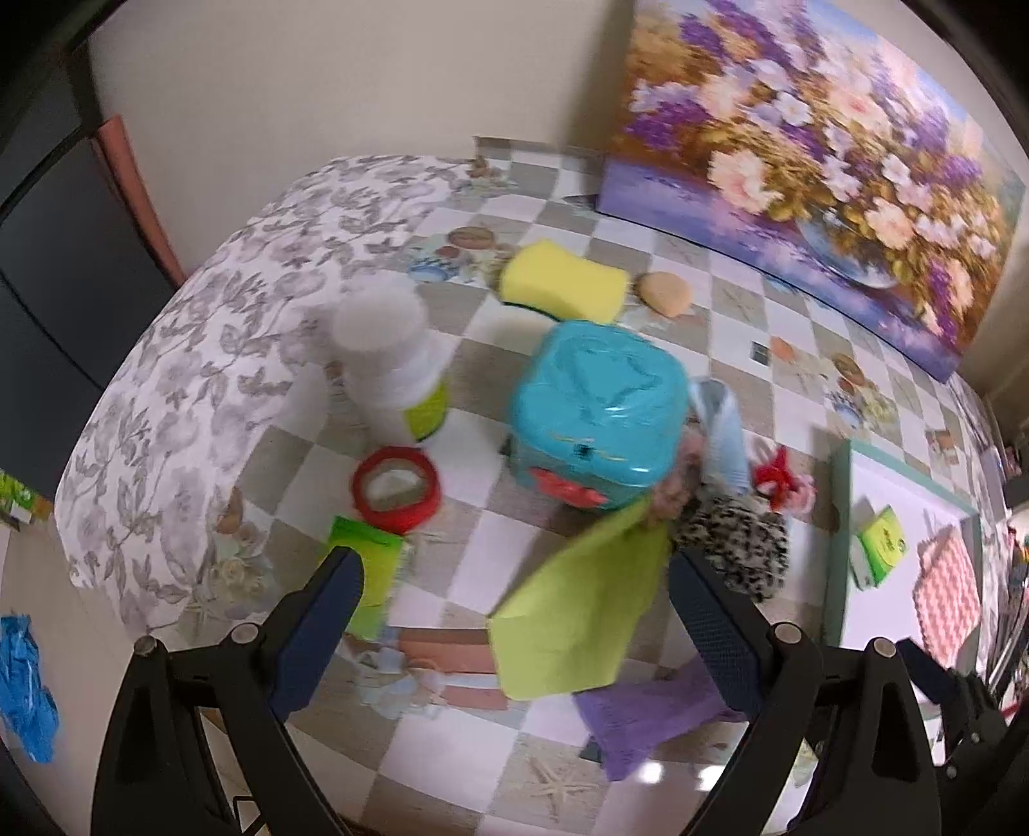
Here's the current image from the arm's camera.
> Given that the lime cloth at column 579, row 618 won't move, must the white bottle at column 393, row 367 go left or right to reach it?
right
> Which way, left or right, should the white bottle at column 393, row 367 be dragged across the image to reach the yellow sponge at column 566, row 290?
right
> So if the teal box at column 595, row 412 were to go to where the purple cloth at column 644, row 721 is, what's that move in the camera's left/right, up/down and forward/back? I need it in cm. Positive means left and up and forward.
-3.1, -15.8, -1.6
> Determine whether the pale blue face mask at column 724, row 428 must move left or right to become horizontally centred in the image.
left
